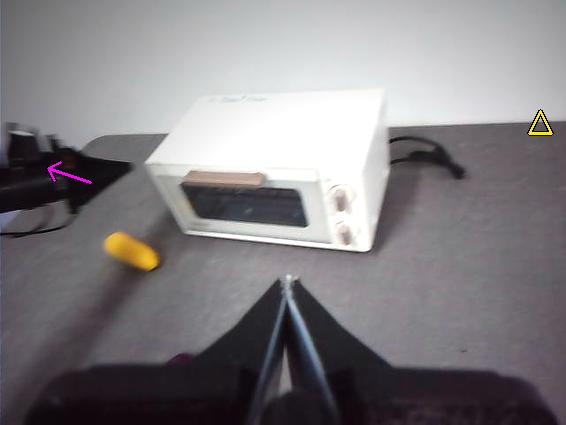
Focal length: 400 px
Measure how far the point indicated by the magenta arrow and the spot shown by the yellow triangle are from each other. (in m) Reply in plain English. Around 0.899 meters.
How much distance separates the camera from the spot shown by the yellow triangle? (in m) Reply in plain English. Estimated at 0.834 meters.
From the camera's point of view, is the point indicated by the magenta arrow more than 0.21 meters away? Yes.
